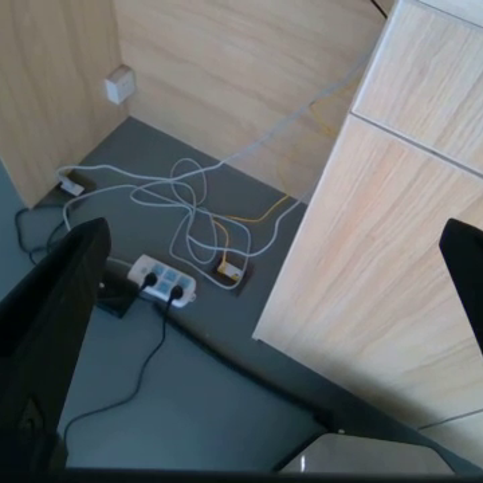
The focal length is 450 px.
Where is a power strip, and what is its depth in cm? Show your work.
Position in the image: (146, 266)
Opposite edges: (156, 297), (171, 267)
Apparent size = √((171 - 156)² + (297 - 267)²) = 34 px
True size ≈ 7.9 cm
Depth = focal length × true size / apparent size = 450 × 7.9 / 34 = 104.6 cm
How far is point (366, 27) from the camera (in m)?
0.785
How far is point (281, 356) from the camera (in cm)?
102.6
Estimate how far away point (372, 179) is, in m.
0.497
